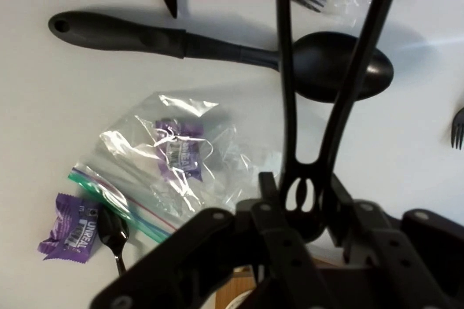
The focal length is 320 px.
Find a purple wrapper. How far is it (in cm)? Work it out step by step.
Position in the image: (68, 245)
Edges: (53, 225), (94, 238)
Span in pixels = √((94 - 53)² + (238 - 225)²) = 43 px
Physical span ≈ 4.1 cm
Distance = focal length · physical span / span in pixels = 320 · 4.1 / 43 = 30.5 cm
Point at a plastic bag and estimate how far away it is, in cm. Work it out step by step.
Position in the image: (171, 165)
Edges: (133, 223), (224, 109)
Span in pixels = √((224 - 133)² + (223 - 109)²) = 146 px
Physical span ≈ 14.6 cm
Distance = focal length · physical span / span in pixels = 320 · 14.6 / 146 = 32.0 cm
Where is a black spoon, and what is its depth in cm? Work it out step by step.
Position in the image: (112, 228)
Edges: (105, 244), (128, 232)
Span in pixels = √((128 - 105)² + (244 - 232)²) = 26 px
Physical span ≈ 2.5 cm
Distance = focal length · physical span / span in pixels = 320 · 2.5 / 26 = 30.8 cm
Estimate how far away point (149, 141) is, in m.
0.319
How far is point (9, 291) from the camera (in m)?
0.341
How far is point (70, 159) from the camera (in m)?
0.314
